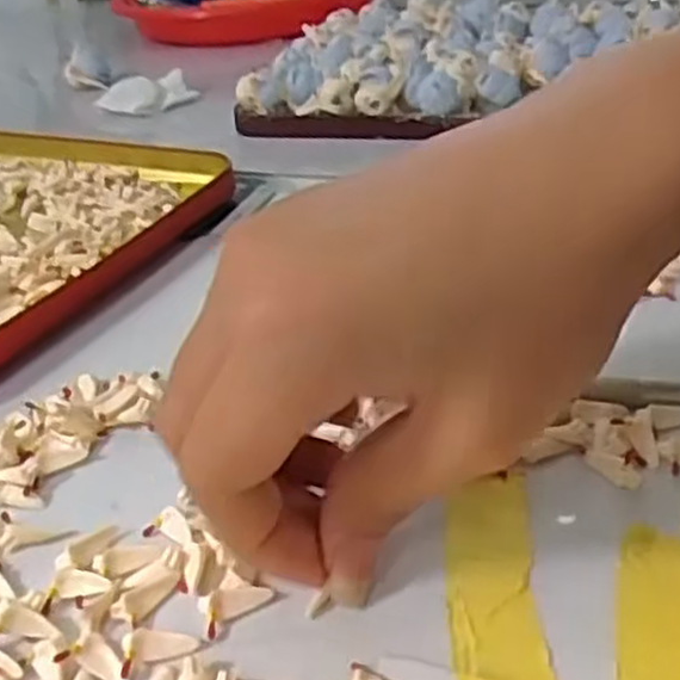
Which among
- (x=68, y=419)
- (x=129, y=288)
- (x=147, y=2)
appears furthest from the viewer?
(x=147, y=2)

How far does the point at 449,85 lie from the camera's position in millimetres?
423

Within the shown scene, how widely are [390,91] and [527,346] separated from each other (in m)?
0.31

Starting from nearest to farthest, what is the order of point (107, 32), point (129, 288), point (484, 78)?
point (129, 288) → point (484, 78) → point (107, 32)

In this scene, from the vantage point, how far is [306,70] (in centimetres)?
46.0

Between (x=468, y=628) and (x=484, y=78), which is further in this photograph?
(x=484, y=78)

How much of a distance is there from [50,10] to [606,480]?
0.76m

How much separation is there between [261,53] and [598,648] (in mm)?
549

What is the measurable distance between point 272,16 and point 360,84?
221 mm

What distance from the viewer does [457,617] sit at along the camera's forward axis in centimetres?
19.8

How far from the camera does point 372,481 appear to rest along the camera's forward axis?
18.9 centimetres

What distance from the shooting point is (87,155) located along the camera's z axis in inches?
17.65

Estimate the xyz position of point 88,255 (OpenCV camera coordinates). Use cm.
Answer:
(-9.7, -3.3, 34.5)

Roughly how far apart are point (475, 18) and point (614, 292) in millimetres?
430

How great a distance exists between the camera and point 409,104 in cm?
44.4

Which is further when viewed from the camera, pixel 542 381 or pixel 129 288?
pixel 129 288

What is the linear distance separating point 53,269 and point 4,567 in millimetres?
143

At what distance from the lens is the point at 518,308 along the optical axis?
0.16m

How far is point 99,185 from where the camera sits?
41.9 cm

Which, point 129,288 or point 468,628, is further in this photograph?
point 129,288

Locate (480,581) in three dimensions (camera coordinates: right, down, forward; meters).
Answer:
(0.032, 0.055, 0.205)

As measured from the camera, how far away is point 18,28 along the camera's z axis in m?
0.85

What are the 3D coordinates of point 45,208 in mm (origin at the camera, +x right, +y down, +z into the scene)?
(-135, -61, 409)
